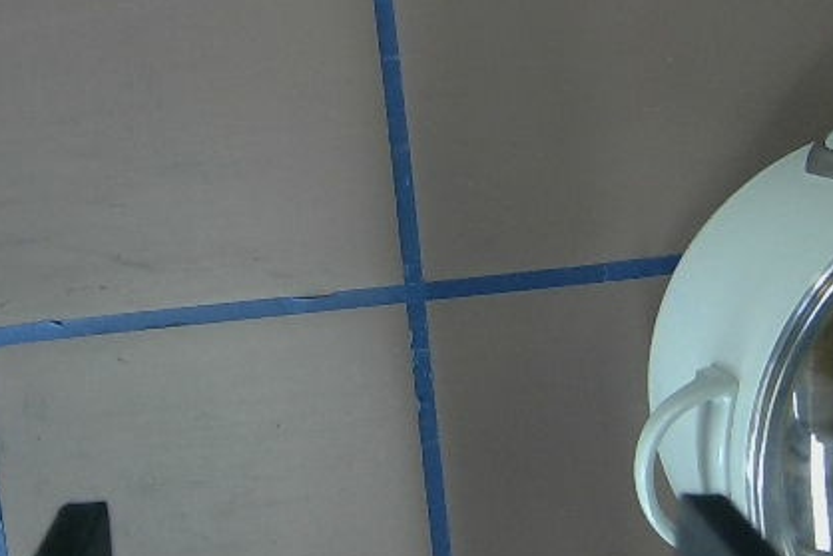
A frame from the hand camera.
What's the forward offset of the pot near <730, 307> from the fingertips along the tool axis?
about 21.7 cm
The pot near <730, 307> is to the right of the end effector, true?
yes
